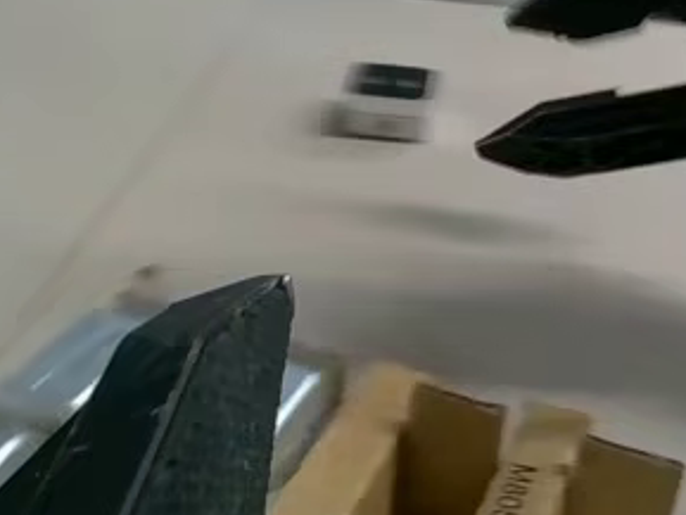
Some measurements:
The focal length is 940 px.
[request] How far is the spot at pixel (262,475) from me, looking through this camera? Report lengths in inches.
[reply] 3.8 in
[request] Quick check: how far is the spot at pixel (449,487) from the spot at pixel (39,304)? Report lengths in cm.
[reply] 17.1 cm
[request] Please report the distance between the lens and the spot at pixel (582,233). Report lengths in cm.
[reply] 37.8 cm
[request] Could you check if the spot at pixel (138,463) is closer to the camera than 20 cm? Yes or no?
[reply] yes
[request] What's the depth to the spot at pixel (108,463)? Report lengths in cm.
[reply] 6.8 cm
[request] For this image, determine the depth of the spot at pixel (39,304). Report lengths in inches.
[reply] 13.4 in
